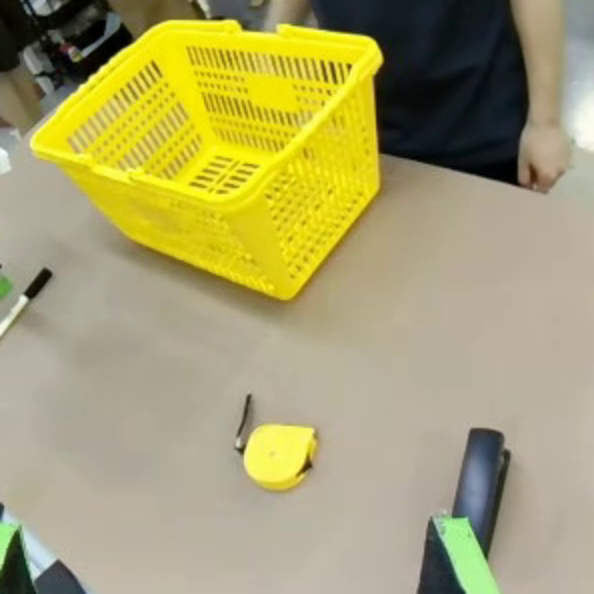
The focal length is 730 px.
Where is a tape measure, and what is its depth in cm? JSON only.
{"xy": [277, 457], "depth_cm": 63.0}
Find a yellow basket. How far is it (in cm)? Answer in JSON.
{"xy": [223, 141], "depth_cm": 97.0}
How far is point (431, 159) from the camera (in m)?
1.006
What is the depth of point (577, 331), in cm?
61.4
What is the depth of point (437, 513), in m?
0.565
